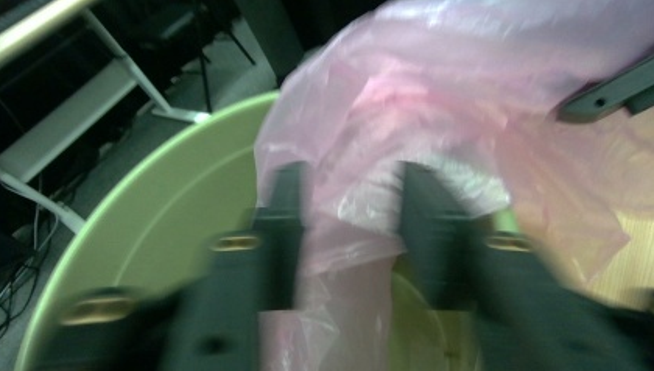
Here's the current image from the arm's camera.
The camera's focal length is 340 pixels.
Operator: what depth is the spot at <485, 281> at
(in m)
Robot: Estimated at 0.07 m.
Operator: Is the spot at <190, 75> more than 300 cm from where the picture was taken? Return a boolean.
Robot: False
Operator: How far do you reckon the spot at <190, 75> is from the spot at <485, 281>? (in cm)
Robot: It comes to 237 cm.
